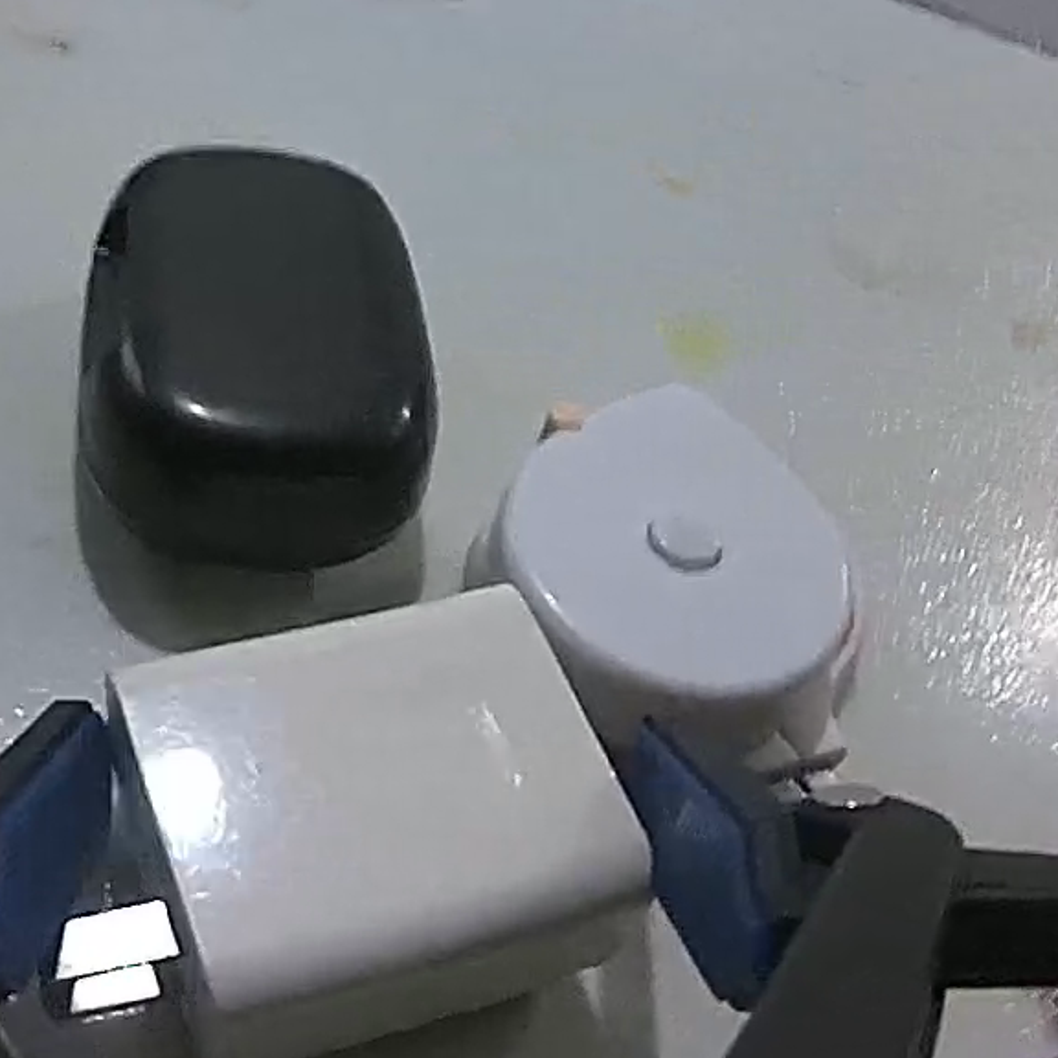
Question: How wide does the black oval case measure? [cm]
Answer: 5 centimeters

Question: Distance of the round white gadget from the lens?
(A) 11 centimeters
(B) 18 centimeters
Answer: B

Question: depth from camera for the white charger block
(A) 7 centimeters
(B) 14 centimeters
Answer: B

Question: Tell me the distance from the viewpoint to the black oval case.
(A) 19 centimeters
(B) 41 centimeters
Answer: A

